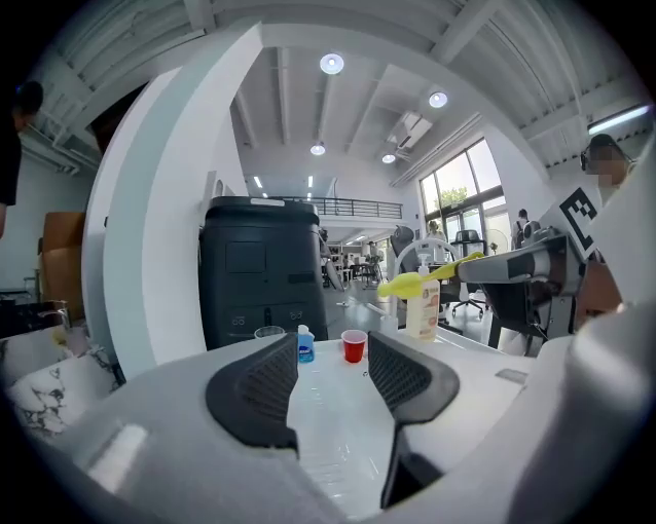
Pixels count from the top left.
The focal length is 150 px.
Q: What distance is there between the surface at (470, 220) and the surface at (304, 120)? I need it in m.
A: 6.2 m.
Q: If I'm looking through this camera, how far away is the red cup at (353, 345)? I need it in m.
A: 0.4 m.
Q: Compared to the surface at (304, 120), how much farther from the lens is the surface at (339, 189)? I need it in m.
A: 2.0 m.
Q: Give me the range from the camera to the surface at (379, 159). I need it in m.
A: 5.6 m.
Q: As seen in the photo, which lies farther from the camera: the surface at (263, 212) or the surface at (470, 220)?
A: The surface at (470, 220).
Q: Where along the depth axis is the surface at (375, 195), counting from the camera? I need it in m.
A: 6.2 m.
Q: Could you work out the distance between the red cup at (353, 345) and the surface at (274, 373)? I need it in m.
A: 0.4 m.
